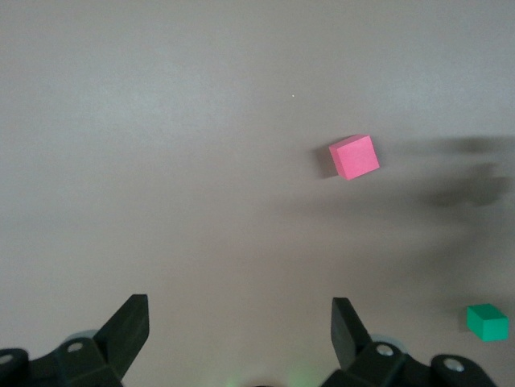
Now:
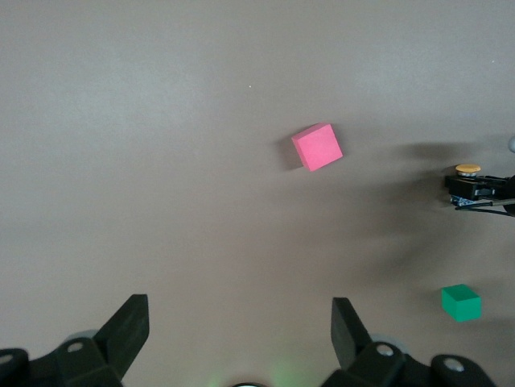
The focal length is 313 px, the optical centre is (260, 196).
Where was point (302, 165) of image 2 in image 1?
[337, 174]
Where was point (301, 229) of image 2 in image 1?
[331, 236]
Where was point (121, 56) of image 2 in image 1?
[175, 60]
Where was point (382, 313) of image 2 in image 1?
[406, 326]
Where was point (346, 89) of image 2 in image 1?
[385, 103]
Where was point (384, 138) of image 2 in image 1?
[419, 152]
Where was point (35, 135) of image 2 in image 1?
[88, 129]
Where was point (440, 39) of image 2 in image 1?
[480, 61]
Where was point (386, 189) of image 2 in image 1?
[418, 203]
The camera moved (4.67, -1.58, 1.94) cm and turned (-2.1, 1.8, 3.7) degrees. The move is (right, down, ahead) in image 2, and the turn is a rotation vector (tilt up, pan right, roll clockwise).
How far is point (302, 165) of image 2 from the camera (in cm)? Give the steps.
Match in image 1: (337, 174)
Lens distortion: small
Corrected for the turn = (337, 174) rotated by (2.1, -1.8, -3.7) degrees = (325, 158)
Disparity in x = 325 − 302 = 23 px
Pixels from centre = 325 − 260 = 65 px
Depth = (focal length × move right − pixels from centre × move ahead) ÷ disparity = (313 × 4.67 − 65 × 1.94) ÷ 23 = (1461.71 − 126.1) ÷ 23 = 1335.61 ÷ 23 = 58.1 cm
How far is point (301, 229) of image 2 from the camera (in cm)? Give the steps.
Match in image 1: (331, 236)
Lens distortion: small
Corrected for the turn = (331, 236) rotated by (2.1, -1.8, -3.7) degrees = (323, 220)
Disparity in x = 323 − 301 = 22 px
Pixels from centre = 323 − 260 = 63 px
Depth = (focal length × move right − pixels from centre × move ahead) ÷ disparity = (313 × 4.67 − 63 × 1.94) ÷ 22 = (1461.71 − 122.22) ÷ 22 = 1339.49 ÷ 22 = 60.9 cm
